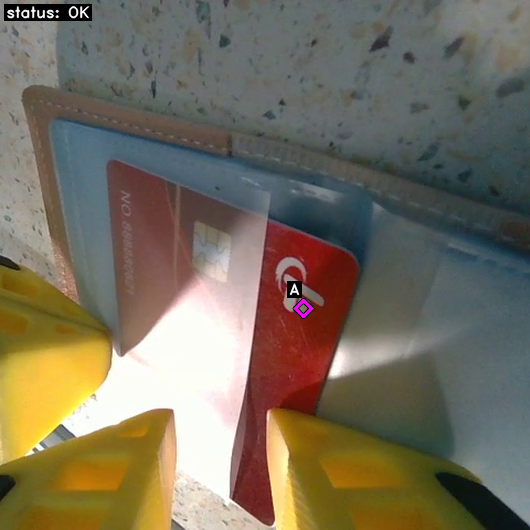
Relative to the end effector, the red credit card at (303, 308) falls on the right.
